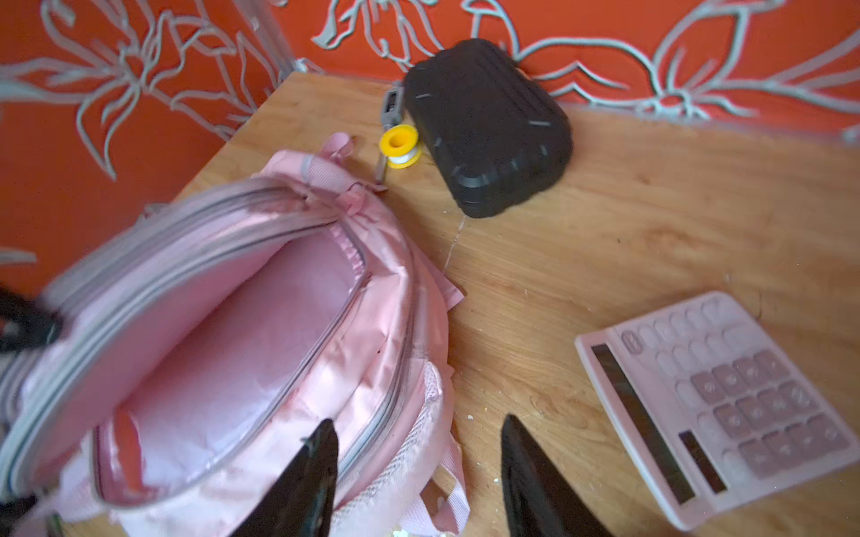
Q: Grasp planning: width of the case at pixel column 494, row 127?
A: about 5.7 in
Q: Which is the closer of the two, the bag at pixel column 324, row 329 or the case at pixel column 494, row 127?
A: the bag
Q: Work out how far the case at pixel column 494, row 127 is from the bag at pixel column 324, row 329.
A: about 10.4 in
